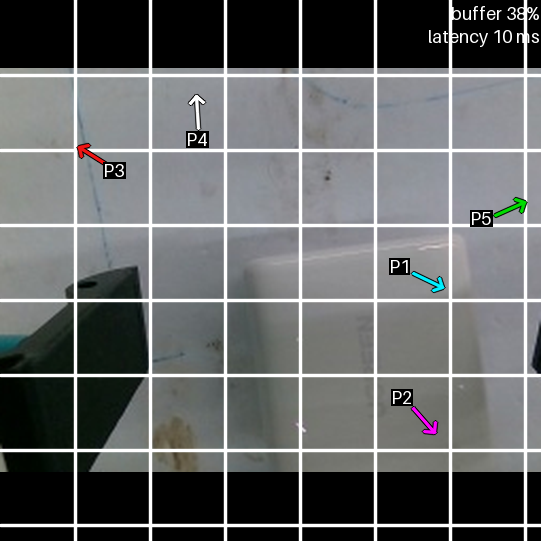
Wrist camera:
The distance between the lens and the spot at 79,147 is 0.13 m.
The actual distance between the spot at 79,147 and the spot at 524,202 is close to 0.12 m.
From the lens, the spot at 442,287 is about 0.09 m away.
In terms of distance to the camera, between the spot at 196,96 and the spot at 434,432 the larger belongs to the spot at 196,96.
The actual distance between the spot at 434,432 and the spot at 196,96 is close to 0.10 m.
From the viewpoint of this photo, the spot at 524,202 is 0.12 m away.
